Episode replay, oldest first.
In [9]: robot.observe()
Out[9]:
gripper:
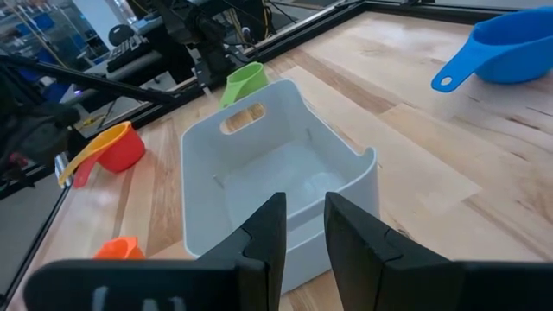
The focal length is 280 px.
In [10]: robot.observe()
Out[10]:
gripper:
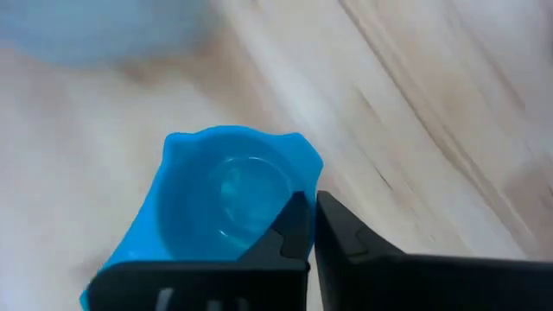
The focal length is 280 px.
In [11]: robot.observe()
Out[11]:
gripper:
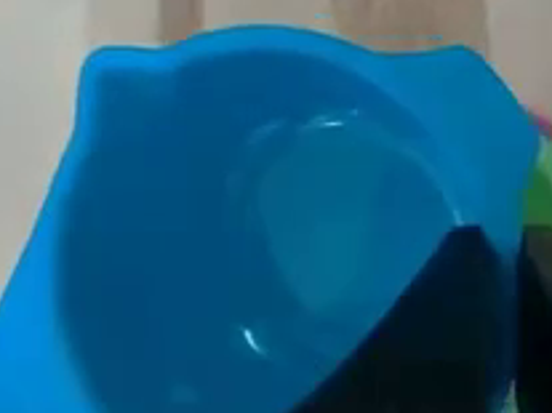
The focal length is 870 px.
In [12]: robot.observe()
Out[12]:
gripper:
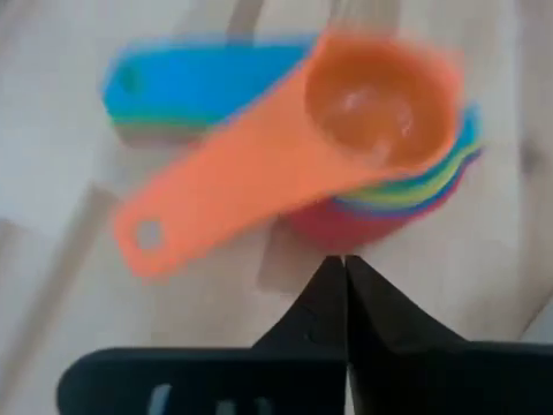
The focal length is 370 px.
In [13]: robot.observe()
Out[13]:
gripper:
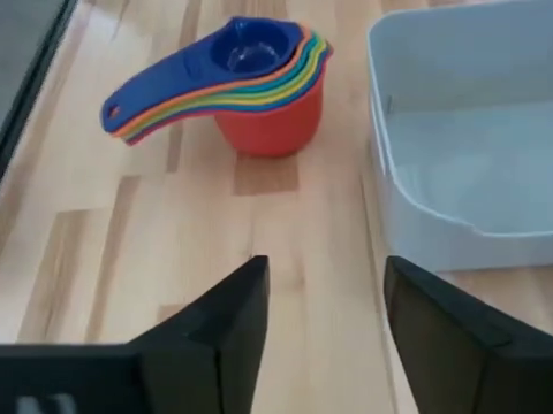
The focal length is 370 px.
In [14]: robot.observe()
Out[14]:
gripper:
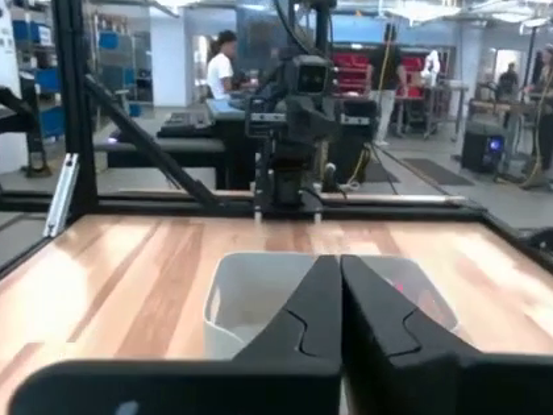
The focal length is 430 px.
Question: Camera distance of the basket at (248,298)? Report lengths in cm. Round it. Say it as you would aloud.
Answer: Forty-five centimetres

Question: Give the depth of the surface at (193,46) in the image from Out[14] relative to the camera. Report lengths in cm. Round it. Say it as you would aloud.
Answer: Four hundred eight centimetres

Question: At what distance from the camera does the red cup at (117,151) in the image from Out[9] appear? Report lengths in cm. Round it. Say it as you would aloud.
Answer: Forty-eight centimetres

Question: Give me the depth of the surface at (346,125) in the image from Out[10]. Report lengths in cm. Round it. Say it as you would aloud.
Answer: Nineteen centimetres

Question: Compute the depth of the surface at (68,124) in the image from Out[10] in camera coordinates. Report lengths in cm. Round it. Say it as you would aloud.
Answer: Eighteen centimetres

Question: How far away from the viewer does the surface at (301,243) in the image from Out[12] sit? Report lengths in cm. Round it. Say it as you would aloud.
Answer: Nineteen centimetres

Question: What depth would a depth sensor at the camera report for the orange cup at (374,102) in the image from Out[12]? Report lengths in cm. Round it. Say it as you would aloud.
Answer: Fifteen centimetres

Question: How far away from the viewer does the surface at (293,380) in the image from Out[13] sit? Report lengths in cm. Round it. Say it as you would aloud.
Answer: Twenty centimetres

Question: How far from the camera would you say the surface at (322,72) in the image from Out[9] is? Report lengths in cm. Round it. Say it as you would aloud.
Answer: Fifty centimetres

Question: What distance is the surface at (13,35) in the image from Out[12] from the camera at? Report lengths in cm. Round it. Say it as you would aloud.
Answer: Twenty-three centimetres

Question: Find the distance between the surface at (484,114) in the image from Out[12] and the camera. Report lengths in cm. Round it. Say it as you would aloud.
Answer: Twenty-three centimetres

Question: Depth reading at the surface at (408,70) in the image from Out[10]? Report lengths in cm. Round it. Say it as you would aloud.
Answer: Twenty centimetres

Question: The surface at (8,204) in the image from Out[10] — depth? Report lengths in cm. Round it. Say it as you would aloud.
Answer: Seventeen centimetres

